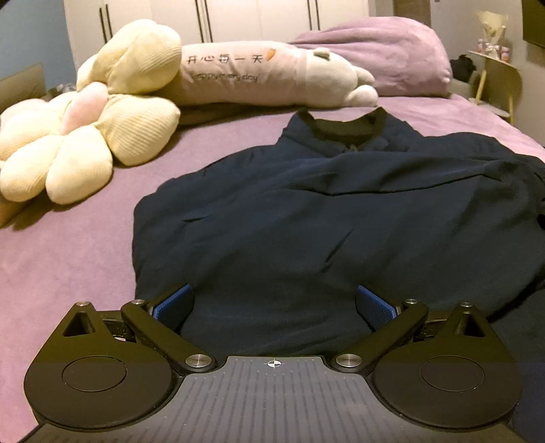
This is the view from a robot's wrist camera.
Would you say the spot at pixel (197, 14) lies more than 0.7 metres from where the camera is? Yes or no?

yes

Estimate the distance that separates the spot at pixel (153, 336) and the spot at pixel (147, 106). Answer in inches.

about 17.9 inches

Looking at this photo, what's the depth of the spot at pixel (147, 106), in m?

about 0.395 metres

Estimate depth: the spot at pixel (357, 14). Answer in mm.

about 1342 millimetres

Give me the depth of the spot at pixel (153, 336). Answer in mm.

about 72 millimetres

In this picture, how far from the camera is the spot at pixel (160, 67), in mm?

about 379 millimetres

